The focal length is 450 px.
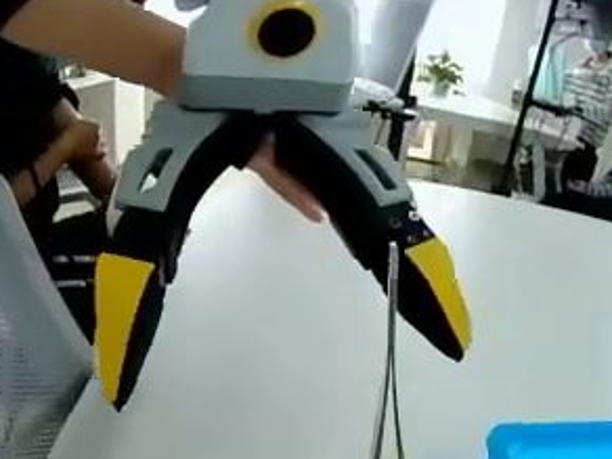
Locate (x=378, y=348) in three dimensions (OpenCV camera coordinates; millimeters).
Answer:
(55, 92, 329)

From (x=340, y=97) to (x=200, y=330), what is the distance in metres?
0.22

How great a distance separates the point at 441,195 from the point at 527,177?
1.76 m

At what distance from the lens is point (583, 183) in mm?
1904

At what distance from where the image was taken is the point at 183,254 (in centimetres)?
44.9

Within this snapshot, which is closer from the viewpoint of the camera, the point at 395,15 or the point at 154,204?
the point at 154,204

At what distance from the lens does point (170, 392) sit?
0.27 m

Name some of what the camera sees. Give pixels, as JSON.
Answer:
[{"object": "tweezers", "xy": [388, 441]}]

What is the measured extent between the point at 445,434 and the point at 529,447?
0.07m

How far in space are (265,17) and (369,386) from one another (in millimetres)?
238

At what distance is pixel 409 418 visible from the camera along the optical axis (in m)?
0.26

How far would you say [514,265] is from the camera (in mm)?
488

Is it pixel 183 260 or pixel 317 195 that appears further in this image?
pixel 183 260

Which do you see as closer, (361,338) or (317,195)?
(317,195)

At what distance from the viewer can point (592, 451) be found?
0.19 meters

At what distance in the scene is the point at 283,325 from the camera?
349mm

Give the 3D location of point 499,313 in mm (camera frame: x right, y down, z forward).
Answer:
(184, 77, 388)

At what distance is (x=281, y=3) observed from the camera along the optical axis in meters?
0.16
